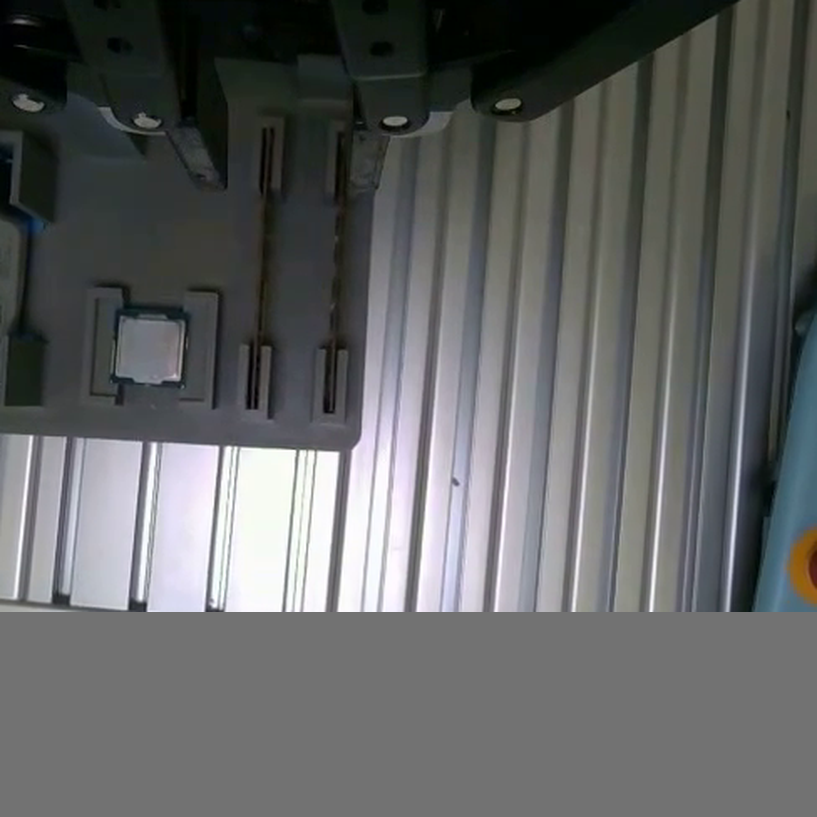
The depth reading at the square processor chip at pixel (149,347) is 318 millimetres.
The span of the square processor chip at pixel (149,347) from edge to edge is 33 millimetres.
